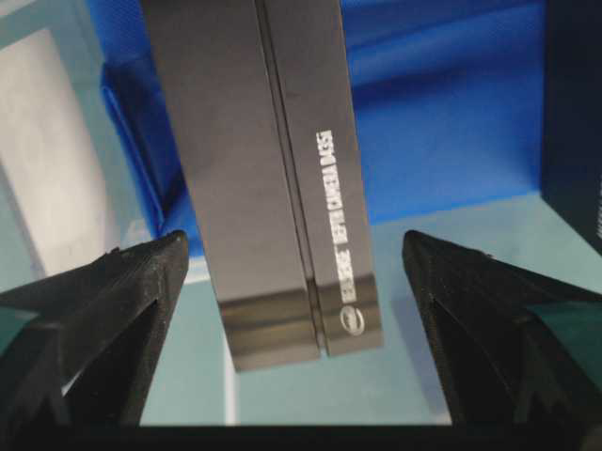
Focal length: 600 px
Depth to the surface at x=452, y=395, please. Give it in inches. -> Somewhere near 5.1 in.
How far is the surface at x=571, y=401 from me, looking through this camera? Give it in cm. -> Close to 8.4 cm.
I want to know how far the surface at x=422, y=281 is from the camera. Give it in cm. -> Maybe 14.6 cm.
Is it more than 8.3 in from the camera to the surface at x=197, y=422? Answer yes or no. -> yes
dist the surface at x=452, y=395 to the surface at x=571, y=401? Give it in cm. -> 4.7 cm or so.
